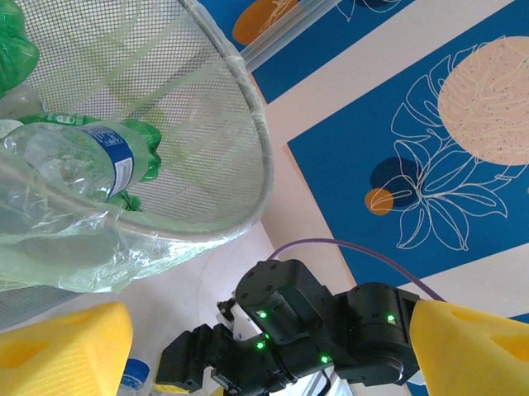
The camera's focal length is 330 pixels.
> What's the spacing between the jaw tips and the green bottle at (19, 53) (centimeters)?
Approximately 22.8cm
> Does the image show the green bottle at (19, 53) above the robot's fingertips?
Yes
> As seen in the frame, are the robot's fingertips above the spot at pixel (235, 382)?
Yes
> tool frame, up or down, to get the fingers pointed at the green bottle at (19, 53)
Up
